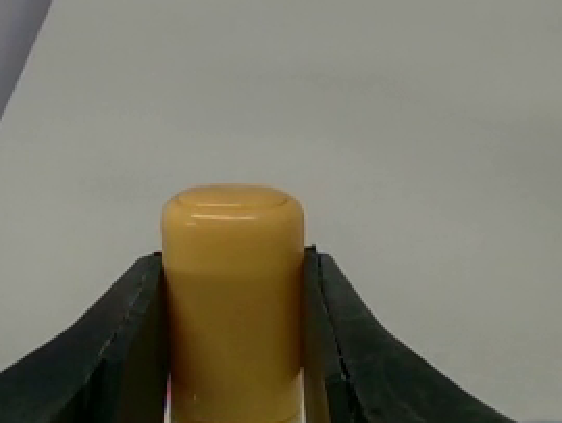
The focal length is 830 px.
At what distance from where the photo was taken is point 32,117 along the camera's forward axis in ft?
1.928

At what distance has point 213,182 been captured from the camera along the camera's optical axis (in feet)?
1.432

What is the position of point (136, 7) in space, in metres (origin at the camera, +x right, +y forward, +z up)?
(-0.098, 0.547, 0.137)

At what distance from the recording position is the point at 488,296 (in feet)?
1.035

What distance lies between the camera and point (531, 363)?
0.297 metres

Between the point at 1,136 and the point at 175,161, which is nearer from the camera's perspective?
the point at 175,161

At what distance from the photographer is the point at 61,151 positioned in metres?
0.546

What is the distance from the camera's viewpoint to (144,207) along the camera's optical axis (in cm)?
46.9

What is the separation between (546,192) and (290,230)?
0.203m

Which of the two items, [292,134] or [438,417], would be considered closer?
[438,417]

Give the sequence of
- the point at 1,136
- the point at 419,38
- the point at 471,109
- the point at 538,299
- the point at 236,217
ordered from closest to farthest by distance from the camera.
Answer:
the point at 236,217 → the point at 538,299 → the point at 471,109 → the point at 419,38 → the point at 1,136

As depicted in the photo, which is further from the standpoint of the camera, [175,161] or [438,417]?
[175,161]

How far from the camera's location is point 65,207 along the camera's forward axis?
0.521 meters

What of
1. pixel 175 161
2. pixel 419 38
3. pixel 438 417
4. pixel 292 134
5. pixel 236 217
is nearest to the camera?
pixel 438 417

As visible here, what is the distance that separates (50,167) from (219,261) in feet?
1.442

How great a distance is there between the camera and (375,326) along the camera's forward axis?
110 mm

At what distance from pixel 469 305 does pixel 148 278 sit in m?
0.210

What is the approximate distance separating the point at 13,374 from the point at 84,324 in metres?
0.018

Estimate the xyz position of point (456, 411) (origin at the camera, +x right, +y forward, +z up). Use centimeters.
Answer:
(1.7, 8.2, -2.0)

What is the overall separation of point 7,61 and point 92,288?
246 mm

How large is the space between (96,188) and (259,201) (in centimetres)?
38.5

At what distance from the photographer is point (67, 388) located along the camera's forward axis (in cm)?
8.9

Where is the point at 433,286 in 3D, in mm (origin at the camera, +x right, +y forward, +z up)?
(61, 332, -30)
